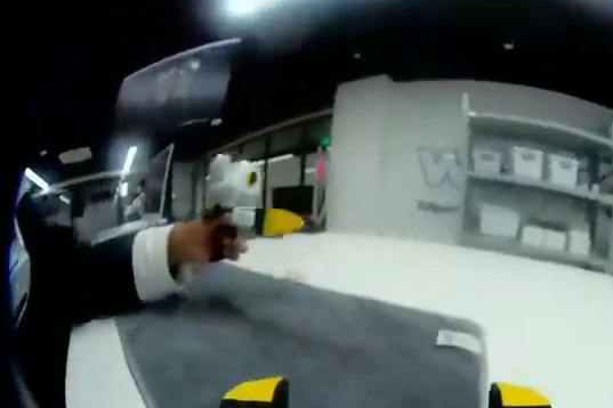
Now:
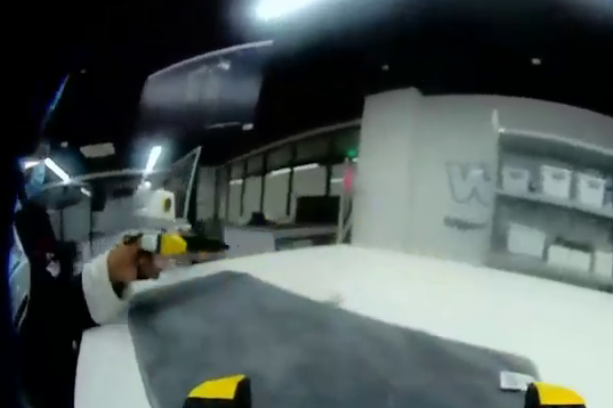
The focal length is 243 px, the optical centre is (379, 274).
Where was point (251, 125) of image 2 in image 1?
[220, 121]
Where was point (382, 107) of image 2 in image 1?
[354, 95]
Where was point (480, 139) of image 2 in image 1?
[450, 124]
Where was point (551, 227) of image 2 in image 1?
[525, 208]
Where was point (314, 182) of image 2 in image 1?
[288, 173]
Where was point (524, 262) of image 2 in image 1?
[498, 243]
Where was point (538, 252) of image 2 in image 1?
[511, 232]
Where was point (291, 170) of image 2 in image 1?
[265, 162]
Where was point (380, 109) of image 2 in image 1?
[352, 98]
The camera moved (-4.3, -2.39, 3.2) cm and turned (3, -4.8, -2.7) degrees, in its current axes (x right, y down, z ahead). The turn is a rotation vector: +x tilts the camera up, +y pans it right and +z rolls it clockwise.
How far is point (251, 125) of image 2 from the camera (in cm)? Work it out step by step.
Match in image 1: (220, 121)
Lens distortion: too large to triangulate
Depth by eye ≈ 54.8 cm
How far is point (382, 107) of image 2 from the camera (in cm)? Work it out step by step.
Match in image 1: (354, 95)
Lens distortion: too large to triangulate
Depth by eye ≈ 250.5 cm
